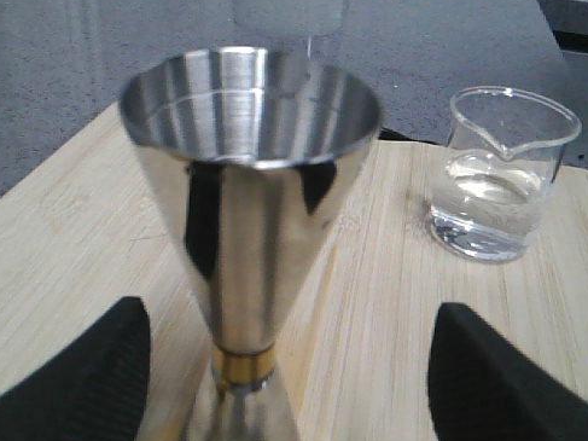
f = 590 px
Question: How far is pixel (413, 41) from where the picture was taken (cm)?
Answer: The distance from the camera to pixel (413, 41) is 52.9 centimeters.

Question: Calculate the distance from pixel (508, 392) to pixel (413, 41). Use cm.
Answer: The estimated distance from pixel (413, 41) to pixel (508, 392) is 48.7 centimeters.

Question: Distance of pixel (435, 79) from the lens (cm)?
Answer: The camera sees pixel (435, 79) at a depth of 46.3 centimeters.

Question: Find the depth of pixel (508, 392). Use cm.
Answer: Measured from the camera, pixel (508, 392) is 8.6 centimeters away.

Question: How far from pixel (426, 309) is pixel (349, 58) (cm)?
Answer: The direct distance between pixel (349, 58) and pixel (426, 309) works out to 30.5 centimeters.

